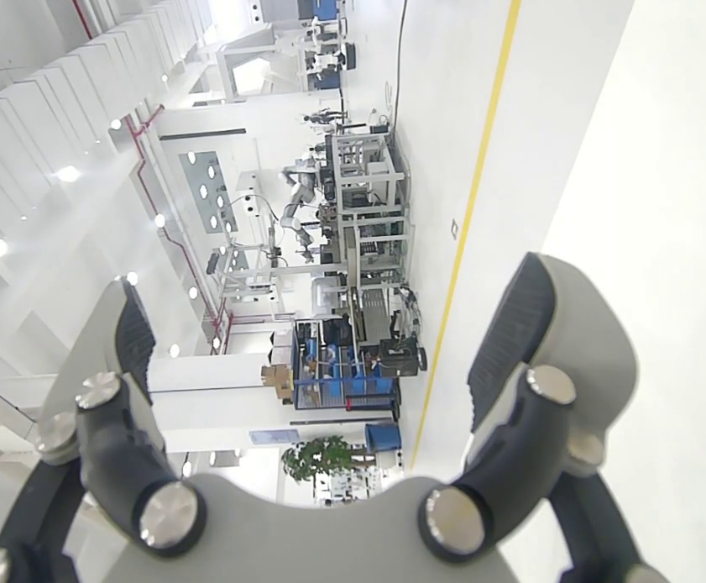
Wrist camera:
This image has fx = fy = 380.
Q: Is it the point at (401, 335) or the point at (194, 57) that's farther from the camera?
A: the point at (194, 57)
Q: Which of these is closer to the viewer: the point at (121, 60) or the point at (441, 212)?
A: the point at (441, 212)
Q: Could you work out the distance between the point at (121, 60) and the point at (441, 212) in feet?
A: 15 feet
Q: I need the actual distance from the point at (363, 359) to the point at (401, 335), not the on-screen one. Give it in feet.
A: 2 feet
Q: In this image, is the point at (54, 170) over 20 feet away from the camera? True or false?
A: false
